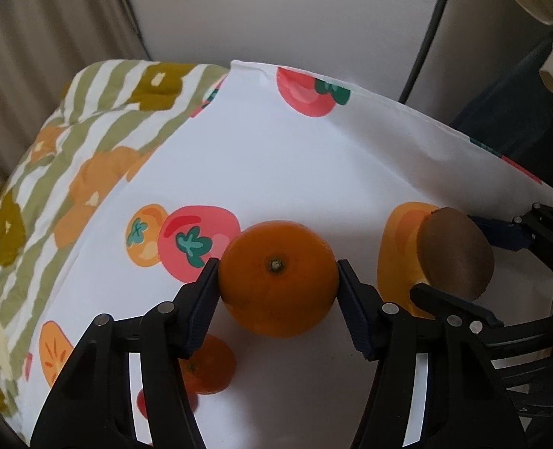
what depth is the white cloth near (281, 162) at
0.171 m
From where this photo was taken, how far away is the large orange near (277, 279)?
0.086 m
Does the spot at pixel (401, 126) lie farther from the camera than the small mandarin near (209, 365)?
Yes
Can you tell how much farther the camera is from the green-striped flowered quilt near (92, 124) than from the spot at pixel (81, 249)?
0.264 m
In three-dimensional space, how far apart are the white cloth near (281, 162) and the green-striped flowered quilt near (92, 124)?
0.574 m
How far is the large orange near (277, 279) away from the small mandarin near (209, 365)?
0.062 m
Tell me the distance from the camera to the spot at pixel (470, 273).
0.097 m
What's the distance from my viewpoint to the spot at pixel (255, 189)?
0.163 m
